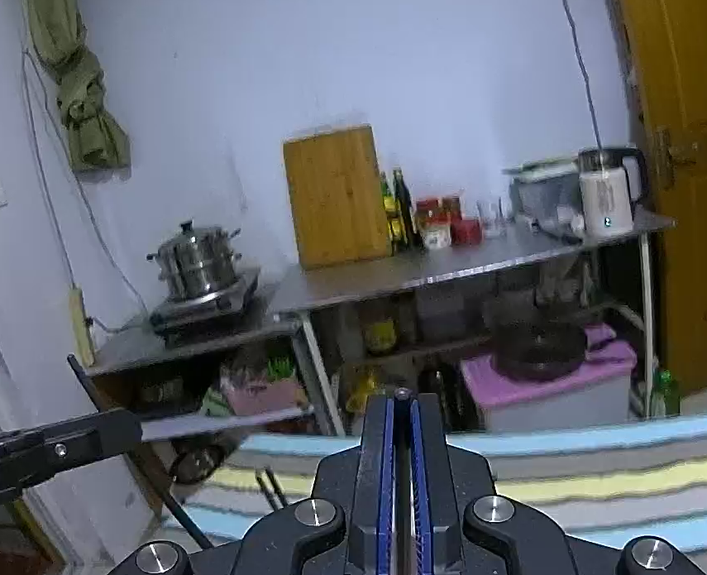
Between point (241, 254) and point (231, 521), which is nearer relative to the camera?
point (231, 521)

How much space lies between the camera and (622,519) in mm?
427

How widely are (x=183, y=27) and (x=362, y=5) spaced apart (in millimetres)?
642

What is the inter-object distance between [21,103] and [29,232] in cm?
42.3

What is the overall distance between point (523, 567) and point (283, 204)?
1.738 m

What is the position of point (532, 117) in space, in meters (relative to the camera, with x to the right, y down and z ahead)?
(0.617, -0.592, 1.626)

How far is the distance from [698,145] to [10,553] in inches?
109.62

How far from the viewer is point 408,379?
5.926 feet

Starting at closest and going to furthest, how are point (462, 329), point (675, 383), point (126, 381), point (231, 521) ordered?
point (231, 521)
point (675, 383)
point (126, 381)
point (462, 329)

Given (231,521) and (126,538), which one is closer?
(231,521)

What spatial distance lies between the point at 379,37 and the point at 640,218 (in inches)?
40.54

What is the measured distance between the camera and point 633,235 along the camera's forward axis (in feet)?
4.100

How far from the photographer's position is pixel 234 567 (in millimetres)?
68

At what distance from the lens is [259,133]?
168.7cm

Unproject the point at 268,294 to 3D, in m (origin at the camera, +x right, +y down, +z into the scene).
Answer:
(-0.271, 0.024, 1.608)

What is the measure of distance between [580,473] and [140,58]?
1.835 metres

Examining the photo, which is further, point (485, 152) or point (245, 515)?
point (485, 152)

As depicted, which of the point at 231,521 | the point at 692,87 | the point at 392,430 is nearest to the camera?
the point at 392,430

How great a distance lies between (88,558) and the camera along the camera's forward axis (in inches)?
49.23

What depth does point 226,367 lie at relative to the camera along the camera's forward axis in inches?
58.85

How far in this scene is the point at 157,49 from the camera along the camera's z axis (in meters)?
1.600

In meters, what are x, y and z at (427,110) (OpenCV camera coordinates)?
(0.245, -0.599, 1.639)

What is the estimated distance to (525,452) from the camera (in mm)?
601
